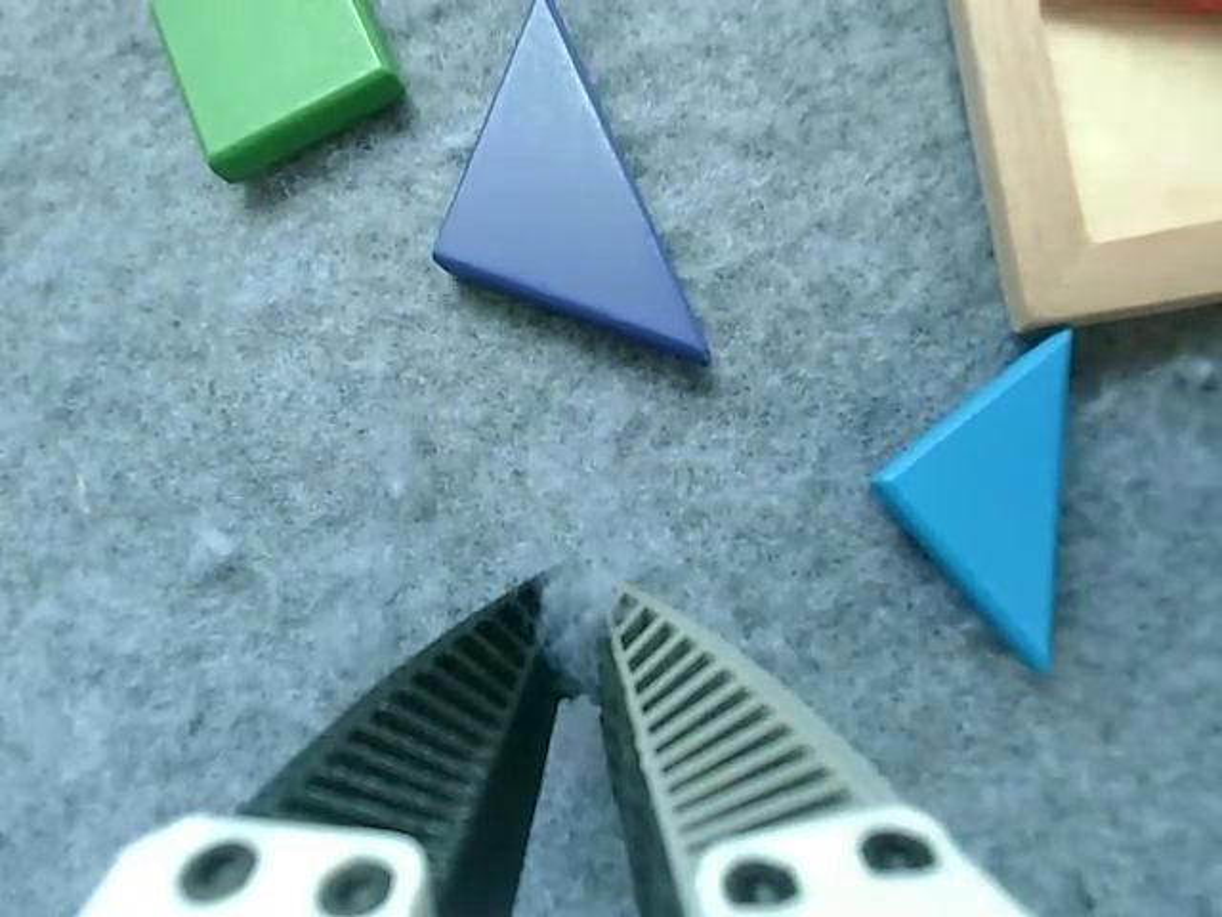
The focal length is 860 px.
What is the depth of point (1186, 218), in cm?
11.7
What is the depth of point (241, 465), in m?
0.15
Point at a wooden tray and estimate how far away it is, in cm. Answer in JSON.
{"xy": [1030, 172], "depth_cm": 12.1}
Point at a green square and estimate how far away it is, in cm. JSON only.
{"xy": [277, 79], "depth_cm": 14.2}
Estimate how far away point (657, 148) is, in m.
0.14
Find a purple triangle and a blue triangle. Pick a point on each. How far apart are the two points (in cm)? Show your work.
Purple triangle: pixel (564, 213), depth ≈ 13.1 cm
Blue triangle: pixel (993, 488), depth ≈ 11.7 cm
Gap across the image ≈ 7.2 cm
Depth gap = 13.1 - 11.7 = 1.4 cm
Distance = √(gap across the image² + depth gap²) = √(7.2² + 1.4²) = 7.3 cm
